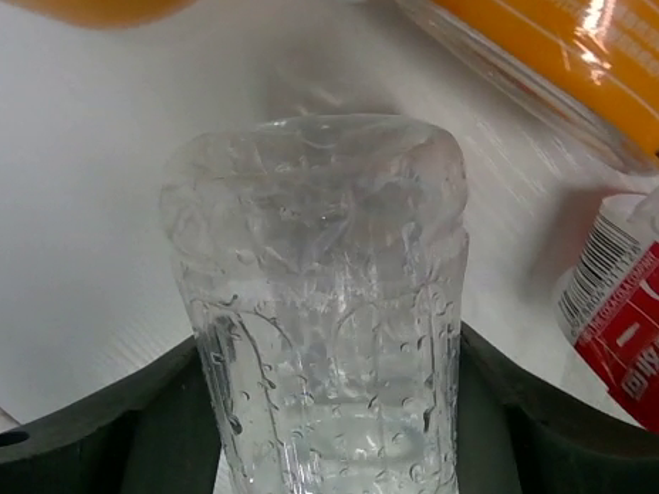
Q1. Is it the case that the spot at [450, 354] lies farther from the camera than the spot at [479, 418]?
A1. yep

Q2. Which of the spot at [476, 453] and the spot at [156, 220] is the camera farther from?
A2. spot at [156, 220]

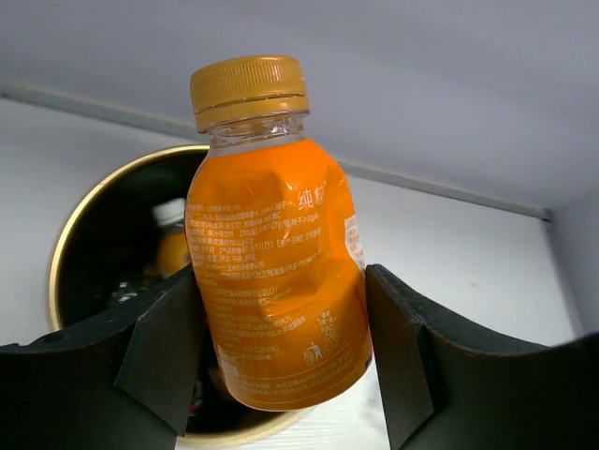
Q3. Is it the case that the spot at [7, 173] lies farther from the camera than the spot at [214, 248]?
A3. yep

Q4. Which of the spot at [130, 383] and the spot at [231, 203] is the camera farther from?
A4. spot at [231, 203]

